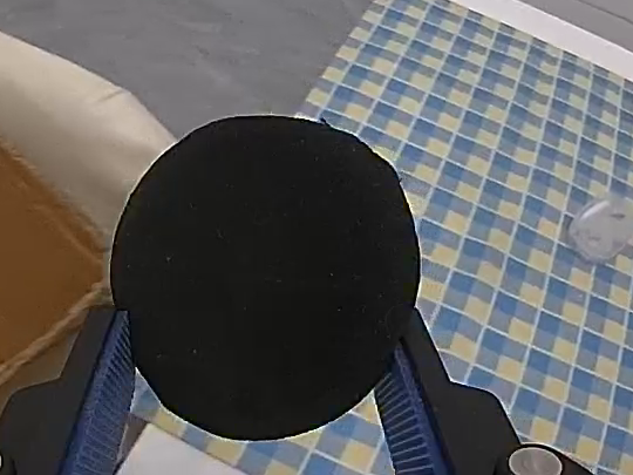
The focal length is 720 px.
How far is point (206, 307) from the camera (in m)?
0.12
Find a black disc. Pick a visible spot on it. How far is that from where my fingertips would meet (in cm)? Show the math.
Where the fingertips would meet: pixel (246, 333), depth ~ 13.1 cm
Black disc: pixel (263, 262), depth ~ 11.6 cm
Ahead = object depth - fingertip depth = 11.6 - 13.1 = -1.5 cm
Right of the fingertips ~ 0.3 cm
Down from the fingertips ~ -1.6 cm
Straight-line distance = sqrt(ahead**2 + right**2 + down**2) = sqrt((-1.5)**2 + 0.3**2 + (-1.6)**2) = 2.2 cm
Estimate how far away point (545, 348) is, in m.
0.38
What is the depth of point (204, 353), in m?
0.12
